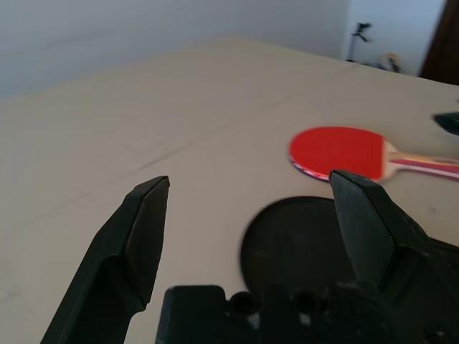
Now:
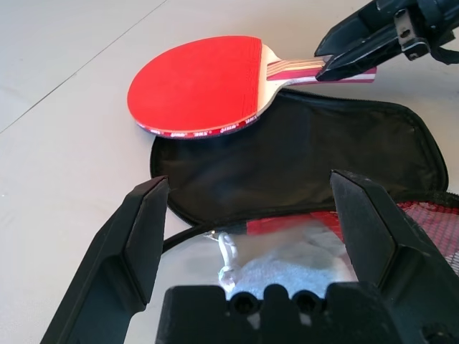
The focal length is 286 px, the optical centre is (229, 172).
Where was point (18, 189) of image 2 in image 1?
hidden
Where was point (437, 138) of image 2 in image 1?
out of view
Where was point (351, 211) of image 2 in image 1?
on the gripper
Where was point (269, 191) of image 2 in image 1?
hidden
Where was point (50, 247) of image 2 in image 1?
hidden
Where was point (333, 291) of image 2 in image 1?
on the gripper
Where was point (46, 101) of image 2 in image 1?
[154, 166]
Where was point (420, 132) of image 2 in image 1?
out of view
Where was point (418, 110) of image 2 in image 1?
out of view
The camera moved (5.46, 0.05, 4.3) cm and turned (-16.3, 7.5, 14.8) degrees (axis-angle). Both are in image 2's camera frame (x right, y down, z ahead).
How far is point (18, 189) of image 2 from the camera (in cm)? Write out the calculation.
In image 1: hidden, so can't triangulate
Depth by eye ≈ 30.5 cm
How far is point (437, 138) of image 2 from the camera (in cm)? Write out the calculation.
In image 1: out of view, so can't triangulate
Depth by eye ≈ 27.9 cm
